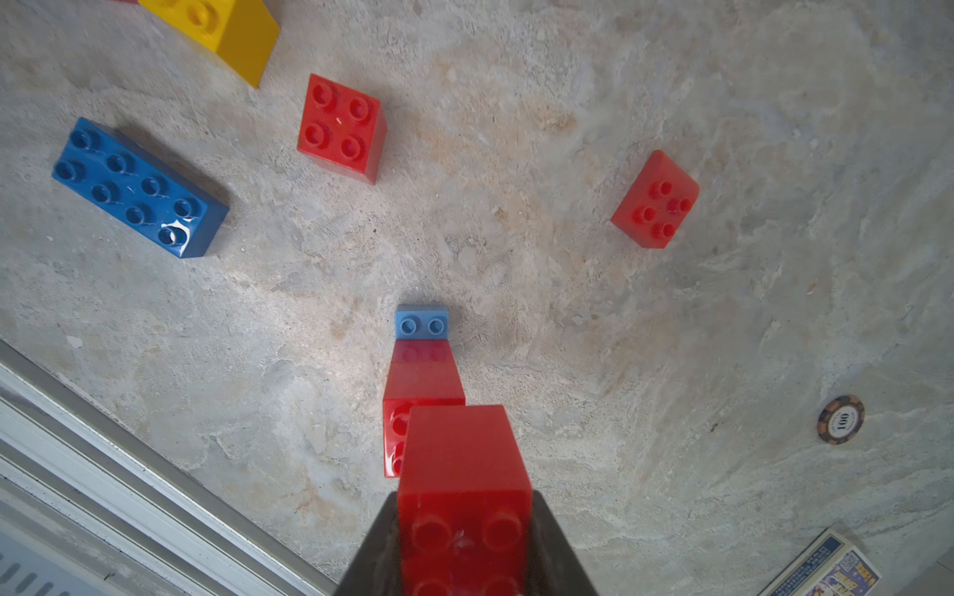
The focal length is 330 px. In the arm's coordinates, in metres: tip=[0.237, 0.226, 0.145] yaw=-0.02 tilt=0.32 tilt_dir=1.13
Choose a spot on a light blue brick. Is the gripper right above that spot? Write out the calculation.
Light blue brick: pixel (422, 320)
Spot straight below the gripper: (465, 504)
Gap right in the image ≈ -0.011 m
Gap up in the image ≈ 0.029 m
Image right, in the arm's axes = (cos(yaw), sin(yaw)) = (cos(-0.02), sin(-0.02)) = (1.000, -0.020)
Image up, in the arm's axes = (-sin(yaw), cos(yaw)) = (0.020, 1.000)
Move = gap right × image right + gap up × image up = -0.011 × (1.000, -0.020) + 0.029 × (0.020, 1.000) = (-0.010, 0.029) m
Target = tip + move = (0.237, 0.226) + (-0.010, 0.029) = (0.227, 0.255) m
Distance to move = √((-0.010)² + 0.029²) = 0.031 m
Lined up (within 0.02 m)? 0.031 ≥ 0.02, so no
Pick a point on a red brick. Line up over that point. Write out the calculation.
Red brick: pixel (464, 464)
Spot straight below the gripper: (465, 504)
Gap right in the image ≈ -0.001 m
Gap up in the image ≈ 0.016 m
Image right, in the arm's axes = (cos(yaw), sin(yaw)) = (cos(-0.02), sin(-0.02)) = (1.000, -0.020)
Image up, in the arm's axes = (-sin(yaw), cos(yaw)) = (0.020, 1.000)
Move = gap right × image right + gap up × image up = -0.001 × (1.000, -0.020) + 0.016 × (0.020, 1.000) = (-0.001, 0.016) m
Target = tip + move = (0.237, 0.226) + (-0.001, 0.016) = (0.236, 0.242) m
Distance to move = √((-0.001)² + 0.016²) = 0.016 m
Lined up before moving (within 0.02 m)? 0.016 < 0.02, so yes
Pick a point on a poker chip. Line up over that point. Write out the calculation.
Poker chip: pixel (840, 419)
Spot straight below the gripper: (465, 504)
Gap right in the image ≈ 0.336 m
Gap up in the image ≈ -0.060 m (measured in the arm's xy plane; from this camera angle, the point appears above the landing spot)
Image right, in the arm's axes = (cos(yaw), sin(yaw)) = (cos(-0.02), sin(-0.02)) = (1.000, -0.020)
Image up, in the arm's axes = (-sin(yaw), cos(yaw)) = (0.020, 1.000)
Move = gap right × image right + gap up × image up = 0.336 × (1.000, -0.020) + (-0.060) × (0.020, 1.000) = (0.335, -0.067) m
Target = tip + move = (0.237, 0.226) + (0.335, -0.067) = (0.572, 0.159) m
Distance to move = √(0.335² + (-0.067)²) = 0.342 m
Lined up before moving (within 0.02 m)? 0.342 ≥ 0.02, so no
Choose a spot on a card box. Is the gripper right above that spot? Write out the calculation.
Card box: pixel (821, 573)
Spot straight below the gripper: (465, 504)
Gap right in the image ≈ 0.336 m
Gap up in the image ≈ -0.191 m
Image right, in the arm's axes = (cos(yaw), sin(yaw)) = (cos(-0.02), sin(-0.02)) = (1.000, -0.020)
Image up, in the arm's axes = (-sin(yaw), cos(yaw)) = (0.020, 1.000)
Move = gap right × image right + gap up × image up = 0.336 × (1.000, -0.020) + (-0.191) × (0.020, 1.000) = (0.332, -0.198) m
Target = tip + move = (0.237, 0.226) + (0.332, -0.198) = (0.569, 0.028) m
Distance to move = √(0.332² + (-0.198)²) = 0.387 m
Lined up (within 0.02 m)? 0.387 ≥ 0.02, so no
